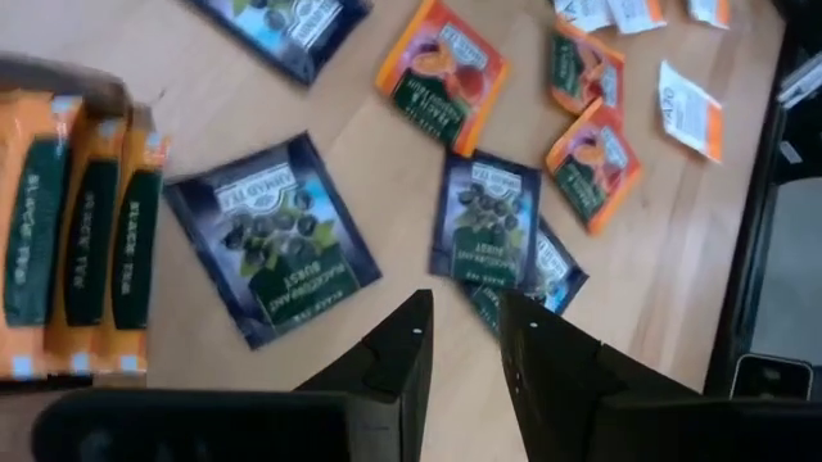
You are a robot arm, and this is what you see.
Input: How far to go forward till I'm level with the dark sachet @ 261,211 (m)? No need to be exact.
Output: Approximately 0.07 meters.
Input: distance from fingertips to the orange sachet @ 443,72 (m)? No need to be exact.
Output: 0.16 meters away.
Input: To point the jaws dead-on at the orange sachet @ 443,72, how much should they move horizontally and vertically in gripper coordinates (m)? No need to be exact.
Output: Aligning the claw with the orange sachet @ 443,72 in the end effector's frame takes 0.01 meters right and 0.06 meters up.
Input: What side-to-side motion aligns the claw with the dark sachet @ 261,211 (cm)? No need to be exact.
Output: Roughly 8 centimeters left for the dark sachet @ 261,211.
